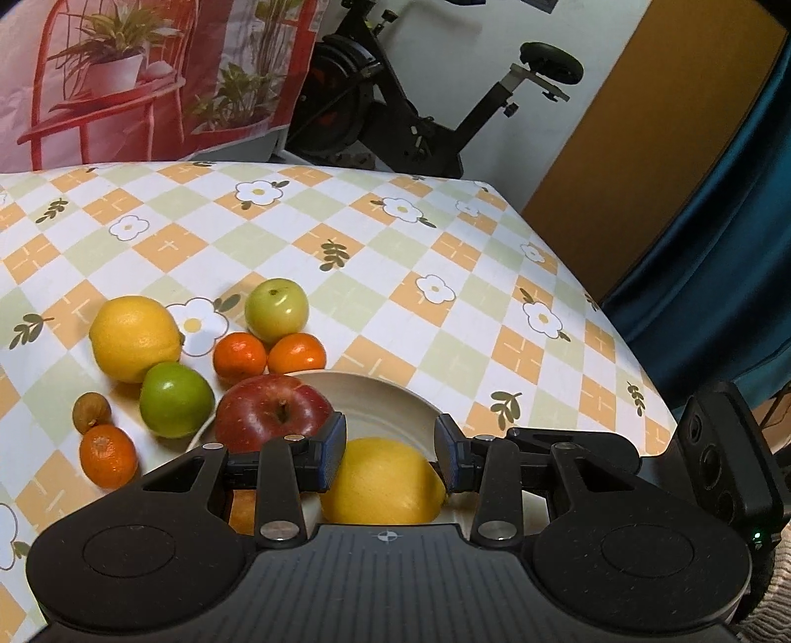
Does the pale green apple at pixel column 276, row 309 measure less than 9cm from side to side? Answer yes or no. Yes.
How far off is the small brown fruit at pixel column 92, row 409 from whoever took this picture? 16.9cm.
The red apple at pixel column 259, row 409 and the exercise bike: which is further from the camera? My answer is the exercise bike.
